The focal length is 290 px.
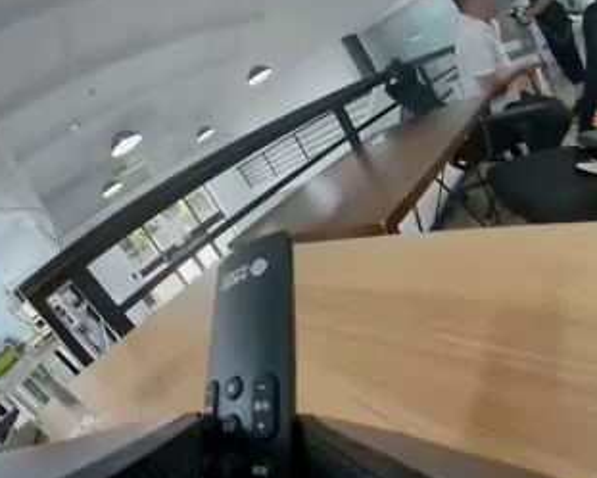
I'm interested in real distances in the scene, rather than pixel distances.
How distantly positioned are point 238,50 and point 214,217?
4.460m

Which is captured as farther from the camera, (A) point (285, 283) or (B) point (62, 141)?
(B) point (62, 141)

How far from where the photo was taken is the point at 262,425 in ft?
0.281

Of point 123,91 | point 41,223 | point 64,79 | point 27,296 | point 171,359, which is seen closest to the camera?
point 171,359

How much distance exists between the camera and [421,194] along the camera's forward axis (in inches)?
21.46

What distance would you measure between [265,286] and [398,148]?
89.0 cm

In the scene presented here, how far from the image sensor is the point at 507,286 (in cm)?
21.0

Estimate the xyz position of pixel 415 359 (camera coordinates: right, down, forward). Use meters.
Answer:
(0.087, 0.085, 0.196)

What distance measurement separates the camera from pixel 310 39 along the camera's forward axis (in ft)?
18.195

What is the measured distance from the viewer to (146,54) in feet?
13.430

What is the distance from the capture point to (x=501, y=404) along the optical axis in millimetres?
135

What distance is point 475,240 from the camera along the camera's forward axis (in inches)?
11.31

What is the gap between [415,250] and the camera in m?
0.332

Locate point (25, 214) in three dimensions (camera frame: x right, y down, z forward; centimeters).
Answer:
(-434.9, -54.9, 352.7)

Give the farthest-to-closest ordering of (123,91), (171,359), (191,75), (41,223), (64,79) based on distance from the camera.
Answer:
1. (191,75)
2. (123,91)
3. (41,223)
4. (64,79)
5. (171,359)

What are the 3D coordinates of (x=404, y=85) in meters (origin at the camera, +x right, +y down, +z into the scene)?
(0.659, -0.943, 1.704)

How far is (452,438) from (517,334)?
85 millimetres

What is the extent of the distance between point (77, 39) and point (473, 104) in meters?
4.347

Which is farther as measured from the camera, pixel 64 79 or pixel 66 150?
pixel 66 150

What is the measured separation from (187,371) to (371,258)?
0.273 m

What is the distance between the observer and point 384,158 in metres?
0.866

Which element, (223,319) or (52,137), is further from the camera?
(52,137)

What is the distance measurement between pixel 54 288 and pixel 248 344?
33.45 inches
